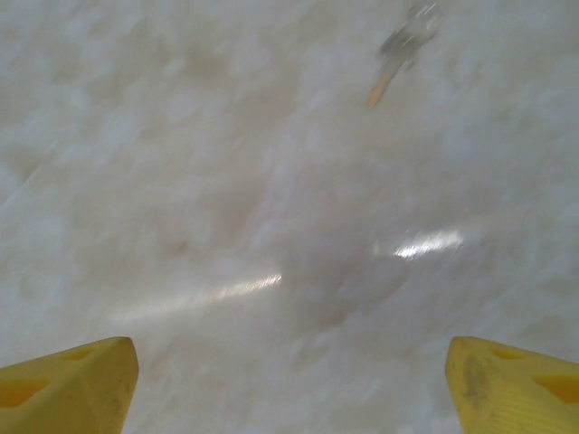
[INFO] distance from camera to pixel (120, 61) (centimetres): 26.4
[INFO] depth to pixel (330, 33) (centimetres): 23.9
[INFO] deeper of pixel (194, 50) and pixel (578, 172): pixel (194, 50)
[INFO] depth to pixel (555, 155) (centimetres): 21.5
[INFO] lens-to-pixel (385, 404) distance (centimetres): 22.8
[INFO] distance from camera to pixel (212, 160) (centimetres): 25.1
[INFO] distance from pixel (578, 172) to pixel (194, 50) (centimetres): 26.4
